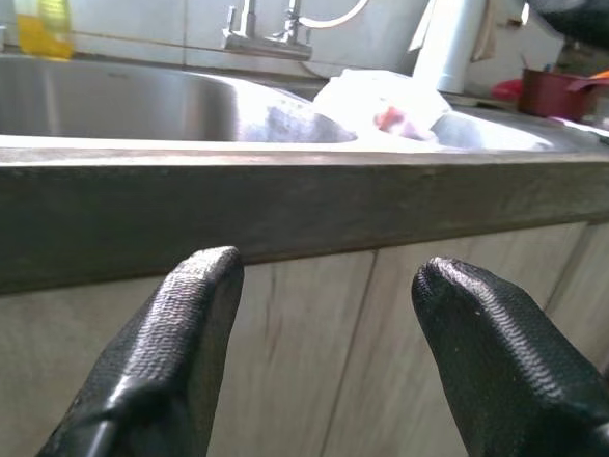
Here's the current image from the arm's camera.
The camera sees point (192, 75) at a depth of 71.1 centimetres.
The camera sees point (149, 55) at a depth of 72.9 centimetres.
The camera sees point (388, 322) at a depth of 48.6 centimetres.
The camera sees point (587, 126) at a depth of 89.5 centimetres.
The camera sees point (292, 252) at a depth of 34.3 centimetres.
